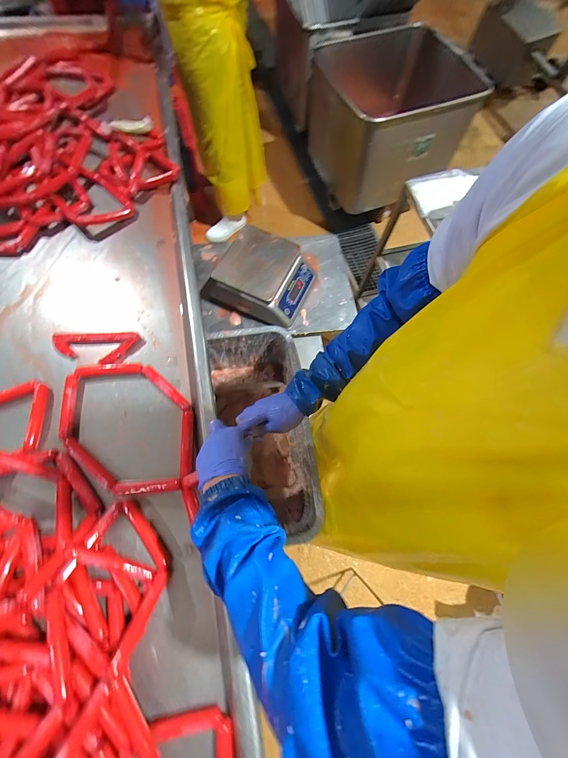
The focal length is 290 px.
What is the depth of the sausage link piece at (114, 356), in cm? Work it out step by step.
Opposite edges: (53, 343), (142, 342)
Real size: about 20.5 cm
Size in the image = sqrt((142 - 53)^2 + (343 - 342)^2) = 89 px
Depth = focal length * real size / size in the image = 290 * 20.5 / 89 = 66.8 cm
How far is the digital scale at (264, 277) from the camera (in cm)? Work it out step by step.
Opposite edges: (217, 261), (304, 298)
Real size: about 28.4 cm
Size in the image = sqrt((304 - 217)^2 + (298 - 261)^2) = 95 px
Depth = focal length * real size / size in the image = 290 * 28.4 / 95 = 86.7 cm
